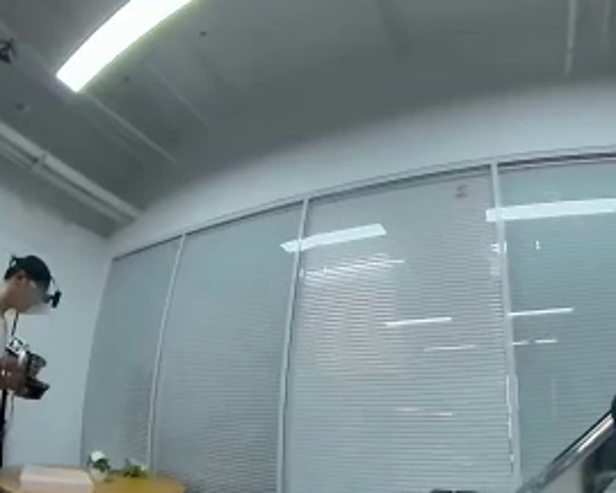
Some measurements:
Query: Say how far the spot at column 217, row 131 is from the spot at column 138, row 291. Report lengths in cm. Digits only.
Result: 146.2
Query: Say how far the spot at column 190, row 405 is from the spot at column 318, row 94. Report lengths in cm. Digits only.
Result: 228.3
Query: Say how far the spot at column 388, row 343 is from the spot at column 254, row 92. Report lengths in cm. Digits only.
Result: 250.6
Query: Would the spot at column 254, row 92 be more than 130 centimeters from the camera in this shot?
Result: yes
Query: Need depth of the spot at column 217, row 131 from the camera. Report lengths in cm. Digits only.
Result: 322.8
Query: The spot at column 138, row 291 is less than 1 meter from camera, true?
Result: no
